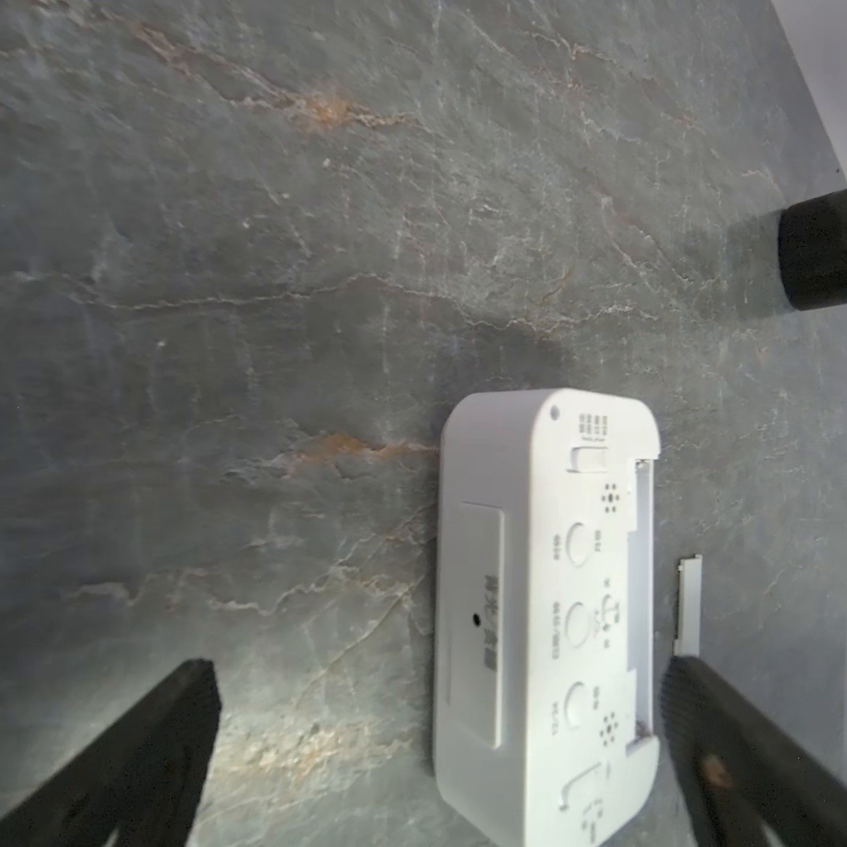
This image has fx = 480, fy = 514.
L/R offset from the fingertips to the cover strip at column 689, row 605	158 mm right
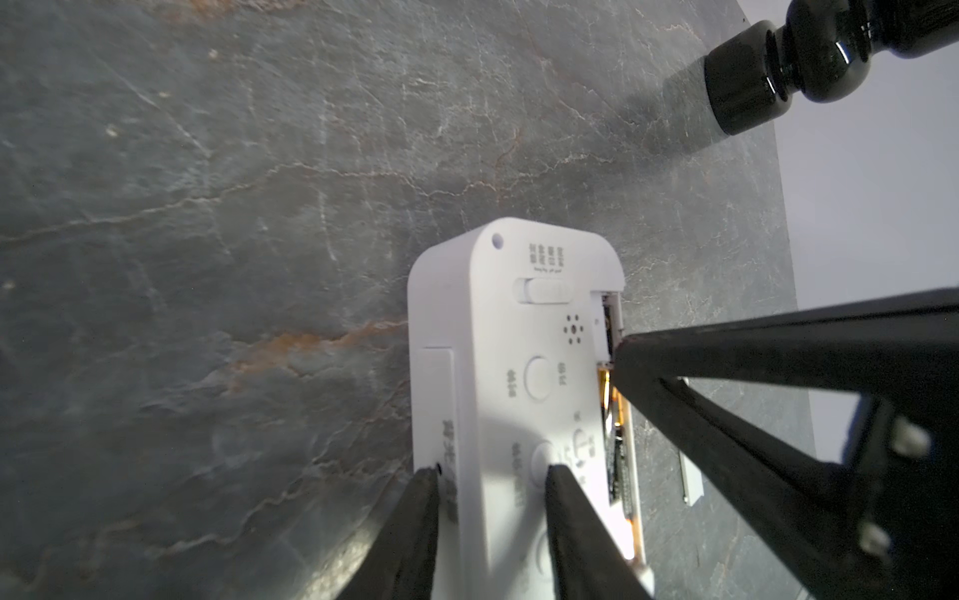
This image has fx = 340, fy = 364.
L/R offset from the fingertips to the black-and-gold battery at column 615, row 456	47 mm right
